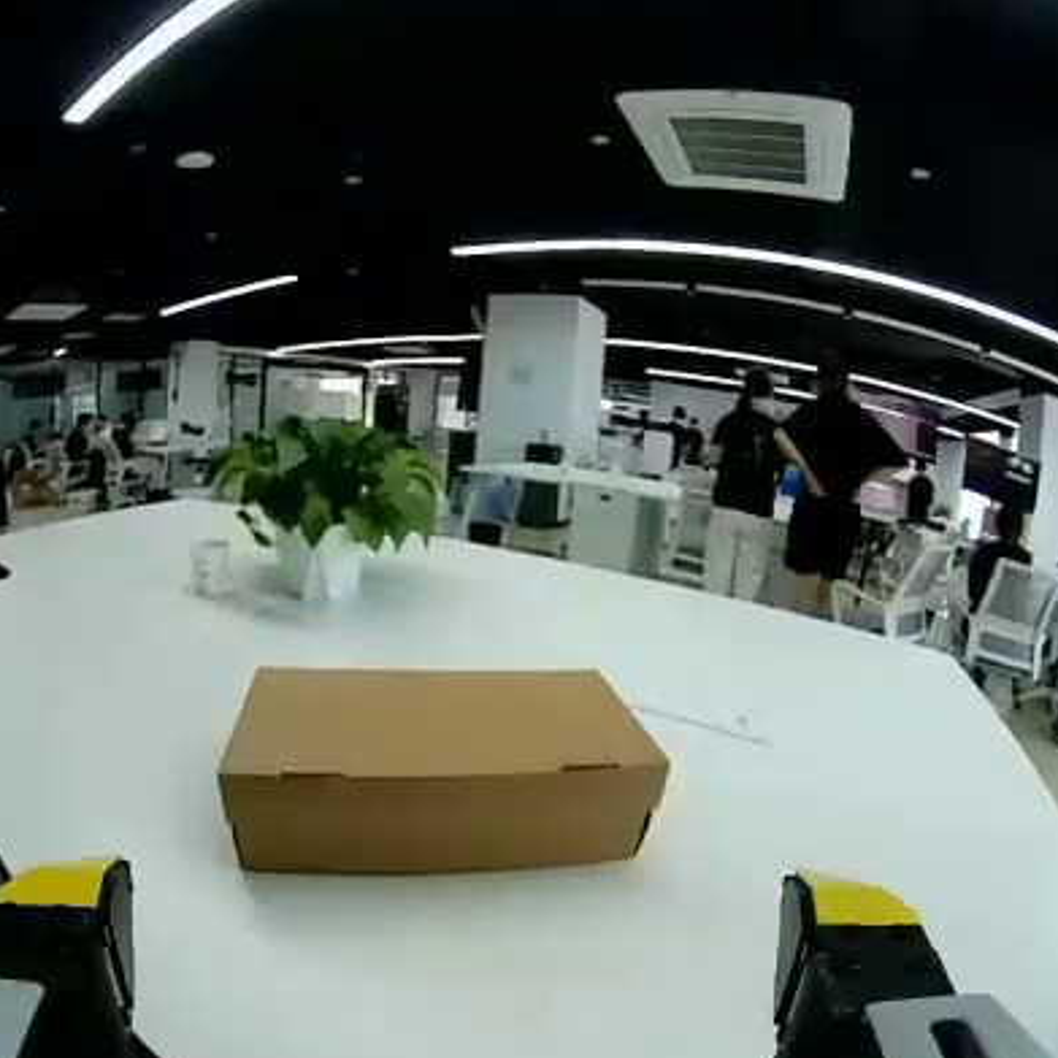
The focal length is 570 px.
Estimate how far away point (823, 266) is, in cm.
291.6
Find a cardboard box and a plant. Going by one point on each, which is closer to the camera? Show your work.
Cardboard box: pixel (358, 772), depth ~ 33.6 cm
Plant: pixel (315, 474), depth ~ 81.1 cm
Compare the depths: 33.6 < 81.1
Closer: cardboard box
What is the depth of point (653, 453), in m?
5.379
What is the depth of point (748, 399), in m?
2.540
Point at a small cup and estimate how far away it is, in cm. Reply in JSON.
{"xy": [215, 550], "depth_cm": 89.8}
